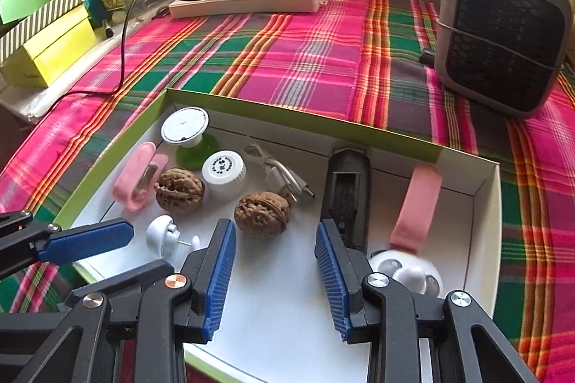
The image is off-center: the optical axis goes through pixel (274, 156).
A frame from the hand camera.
Q1. The camera defines the axes x forward, y left, z up. What's the position of the walnut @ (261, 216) relative to it in inches?
A1. (5.6, 0.2, -1.2)

